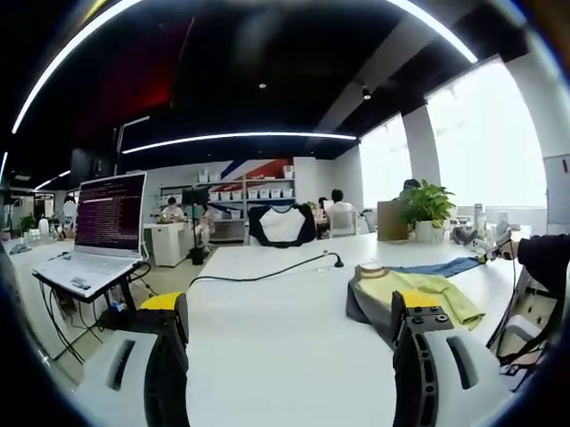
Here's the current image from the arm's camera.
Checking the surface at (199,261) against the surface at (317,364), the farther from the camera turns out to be the surface at (199,261).
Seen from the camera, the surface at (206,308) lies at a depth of 0.4 metres.
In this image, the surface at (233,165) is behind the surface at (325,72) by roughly 3.3 metres.
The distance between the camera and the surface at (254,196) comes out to 5.2 metres.
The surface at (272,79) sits 2.3 metres from the camera.
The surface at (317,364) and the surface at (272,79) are 3.1 metres apart.
